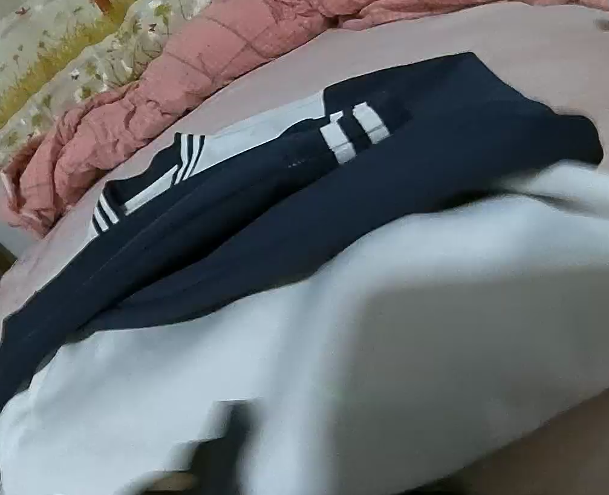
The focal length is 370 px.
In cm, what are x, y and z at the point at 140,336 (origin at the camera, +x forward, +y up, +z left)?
(16.7, -4.2, 8.1)

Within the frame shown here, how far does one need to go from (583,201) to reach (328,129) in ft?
0.399

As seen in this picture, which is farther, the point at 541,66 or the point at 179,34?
the point at 179,34

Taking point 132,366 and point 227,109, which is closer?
point 132,366

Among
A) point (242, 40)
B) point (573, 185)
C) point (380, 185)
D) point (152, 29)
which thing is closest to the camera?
point (573, 185)

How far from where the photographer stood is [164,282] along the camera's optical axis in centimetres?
17.8

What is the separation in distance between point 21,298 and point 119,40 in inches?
31.28

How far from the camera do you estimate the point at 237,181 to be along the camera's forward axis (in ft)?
0.597

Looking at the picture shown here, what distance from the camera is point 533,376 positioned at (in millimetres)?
82

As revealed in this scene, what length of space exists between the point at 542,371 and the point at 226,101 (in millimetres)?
611

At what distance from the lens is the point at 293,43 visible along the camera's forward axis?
2.282 feet

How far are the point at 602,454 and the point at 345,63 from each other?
0.458 metres

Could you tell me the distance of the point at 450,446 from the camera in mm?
81

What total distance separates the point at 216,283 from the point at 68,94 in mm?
1119

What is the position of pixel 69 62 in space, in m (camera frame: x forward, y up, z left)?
(0.858, 0.596, 0.687)

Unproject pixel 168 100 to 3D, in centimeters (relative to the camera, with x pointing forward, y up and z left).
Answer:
(69.6, 31.4, 27.4)

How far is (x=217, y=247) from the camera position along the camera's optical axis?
0.601 ft

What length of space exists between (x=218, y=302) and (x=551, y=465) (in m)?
0.133

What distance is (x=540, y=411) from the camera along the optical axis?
3.15 inches

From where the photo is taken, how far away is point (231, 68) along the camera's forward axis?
698mm

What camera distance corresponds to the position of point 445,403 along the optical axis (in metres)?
0.086

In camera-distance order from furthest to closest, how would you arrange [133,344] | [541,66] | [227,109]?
[227,109]
[541,66]
[133,344]

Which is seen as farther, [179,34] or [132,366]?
[179,34]
